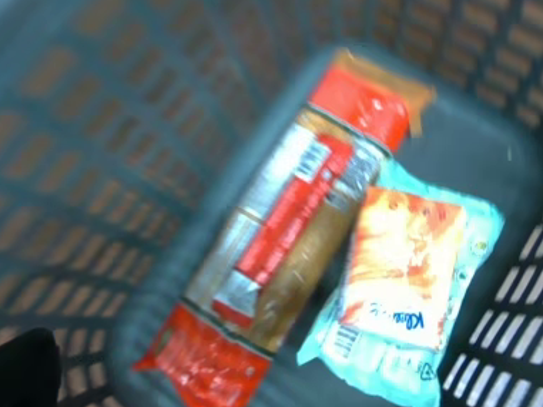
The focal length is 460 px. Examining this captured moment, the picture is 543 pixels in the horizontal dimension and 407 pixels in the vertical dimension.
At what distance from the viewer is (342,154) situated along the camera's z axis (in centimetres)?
35.5

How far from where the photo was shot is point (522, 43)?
0.298 meters

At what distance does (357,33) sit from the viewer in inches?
15.27

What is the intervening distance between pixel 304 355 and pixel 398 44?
25.7cm

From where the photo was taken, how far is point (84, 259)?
308 millimetres

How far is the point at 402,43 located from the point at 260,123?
13.4 centimetres

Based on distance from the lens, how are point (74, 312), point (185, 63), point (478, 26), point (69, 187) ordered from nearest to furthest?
1. point (69, 187)
2. point (185, 63)
3. point (478, 26)
4. point (74, 312)

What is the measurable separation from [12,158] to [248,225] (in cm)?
17.4

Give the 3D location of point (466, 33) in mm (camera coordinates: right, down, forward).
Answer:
(140, -122, 320)

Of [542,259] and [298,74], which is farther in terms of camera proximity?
[298,74]

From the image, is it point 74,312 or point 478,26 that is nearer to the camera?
point 478,26

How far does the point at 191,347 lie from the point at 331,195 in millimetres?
151

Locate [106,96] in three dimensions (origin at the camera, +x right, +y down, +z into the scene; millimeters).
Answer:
(-86, -57, 246)

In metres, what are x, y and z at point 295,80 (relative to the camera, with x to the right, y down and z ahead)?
(0.021, -0.106, 0.396)

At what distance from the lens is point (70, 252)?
11.51 inches

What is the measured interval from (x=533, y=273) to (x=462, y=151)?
119 millimetres

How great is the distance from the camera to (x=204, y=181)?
37.8 cm

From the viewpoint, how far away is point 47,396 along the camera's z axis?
85 millimetres

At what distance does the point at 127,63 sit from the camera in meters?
0.245

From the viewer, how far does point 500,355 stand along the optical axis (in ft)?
0.885

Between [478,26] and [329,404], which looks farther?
[329,404]

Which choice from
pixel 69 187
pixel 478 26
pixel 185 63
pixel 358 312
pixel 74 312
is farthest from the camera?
pixel 74 312

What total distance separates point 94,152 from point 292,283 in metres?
0.164
